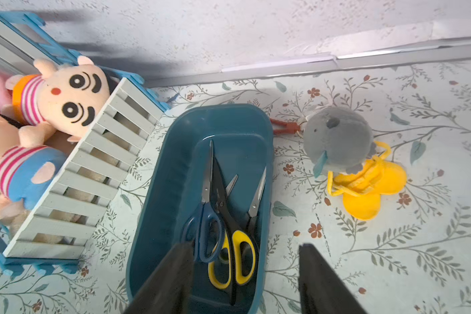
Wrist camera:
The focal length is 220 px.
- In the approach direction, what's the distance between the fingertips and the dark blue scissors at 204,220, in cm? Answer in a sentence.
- To be level with the dark blue scissors at 204,220, the gripper must still advance 16.6 centimeters.
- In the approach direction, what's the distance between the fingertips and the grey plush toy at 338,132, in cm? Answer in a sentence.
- To be level with the grey plush toy at 338,132, the gripper must still advance 15.6 centimeters.
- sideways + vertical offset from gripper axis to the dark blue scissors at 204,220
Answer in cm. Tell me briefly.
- The gripper should go 5.6 centimeters left and 16.0 centimeters down.
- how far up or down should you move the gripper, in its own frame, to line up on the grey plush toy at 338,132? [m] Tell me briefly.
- It's 0.025 meters down in the gripper's frame.
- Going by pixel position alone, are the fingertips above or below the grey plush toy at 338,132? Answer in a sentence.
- In the 2D image, the fingertips are below the grey plush toy at 338,132.
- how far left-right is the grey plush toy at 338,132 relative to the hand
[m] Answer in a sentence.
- Relative to the jaws, the side-to-side position of the grey plush toy at 338,132 is 0.102 meters right.
